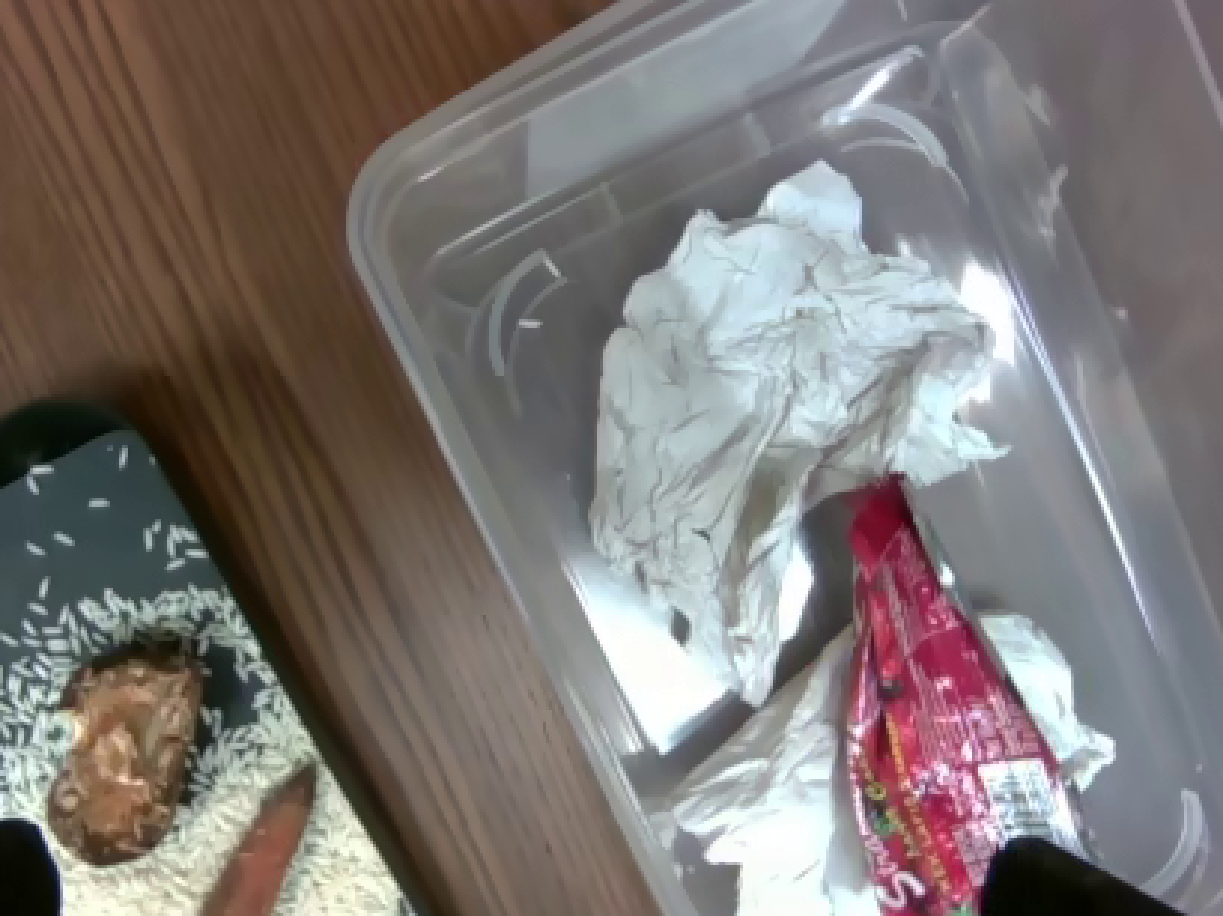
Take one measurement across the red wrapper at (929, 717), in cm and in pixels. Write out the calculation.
Real span ≈ 4.7 cm
Endpoints: (849, 738), (1017, 696)
Span in pixels = √((1017 − 849)² + (738 − 696)²) = 173 px
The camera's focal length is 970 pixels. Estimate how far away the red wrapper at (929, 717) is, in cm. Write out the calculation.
Distance = focal length × real span ÷ span in pixels = 970 × 4.7 ÷ 173 = 26.4 cm
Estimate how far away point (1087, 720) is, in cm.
31.6
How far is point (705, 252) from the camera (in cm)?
27.3
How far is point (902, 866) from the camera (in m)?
0.275
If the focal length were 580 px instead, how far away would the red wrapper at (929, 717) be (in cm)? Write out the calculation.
Distance = focal length × real span ÷ span in pixels = 580 × 4.7 ÷ 173 = 15.8 cm
